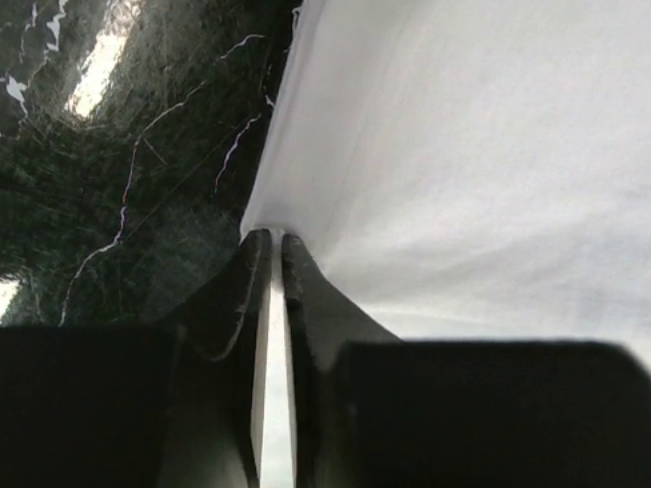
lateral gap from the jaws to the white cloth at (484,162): 57 mm right
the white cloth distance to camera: 143 mm
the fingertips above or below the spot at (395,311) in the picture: above
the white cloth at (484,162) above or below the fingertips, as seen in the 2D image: above
